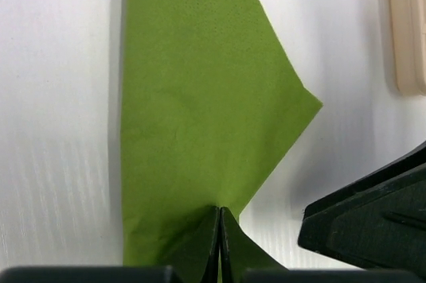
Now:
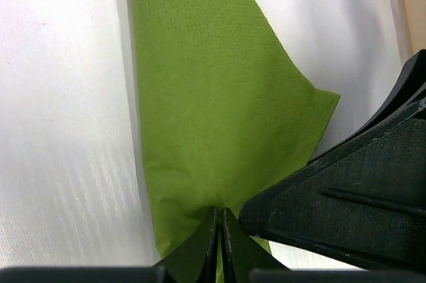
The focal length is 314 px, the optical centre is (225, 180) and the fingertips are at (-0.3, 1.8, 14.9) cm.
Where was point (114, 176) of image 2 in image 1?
[84, 170]
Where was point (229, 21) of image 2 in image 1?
out of view
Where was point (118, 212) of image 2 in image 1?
[84, 214]
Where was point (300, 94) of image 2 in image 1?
[289, 90]
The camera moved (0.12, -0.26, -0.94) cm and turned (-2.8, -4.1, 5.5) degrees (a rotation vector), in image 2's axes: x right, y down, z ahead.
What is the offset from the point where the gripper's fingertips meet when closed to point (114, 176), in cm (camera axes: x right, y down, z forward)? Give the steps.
In image 1: (84, 170)
Lens distortion: small
Corrected for the turn = (84, 170) rotated by (2.8, 4.1, -5.5) degrees = (109, 167)
Parallax in y = 167 − 176 = -9 px, too small to triangulate
Estimated depth ≈ 14.3 cm
Right of the camera = (x − centre x) × depth ÷ focal length = (114 − 225) × 14.3 ÷ 314 = -5.1 cm
Down from the camera = (y − centre y) × depth ÷ focal length = (176 − 180) × 14.3 ÷ 314 = -0.2 cm
From the fingertips = (right, down, depth) − fingertips = (-5.1, -0.2, 14.3) − (-0.3, 1.8, 14.9) = (-4.8, -2.0, -0.6) cm
Between the fingers? maybe
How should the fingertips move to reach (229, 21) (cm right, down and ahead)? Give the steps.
In image 1: out of view, so can't triangulate
Estimated depth ≈ 15.6 cm
Right of the camera = (x − centre x) × depth ÷ focal length = (229 − 225) × 15.6 ÷ 314 = 0.2 cm
Down from the camera = (y − centre y) × depth ÷ focal length = (21 − 180) × 15.6 ÷ 314 = -7.9 cm
From the fingertips = (right, down, depth) − fingertips = (0.2, -7.9, 15.6) − (-0.3, 1.8, 14.9) = (0.5, -9.7, 0.7) cm
Between the fingers? no
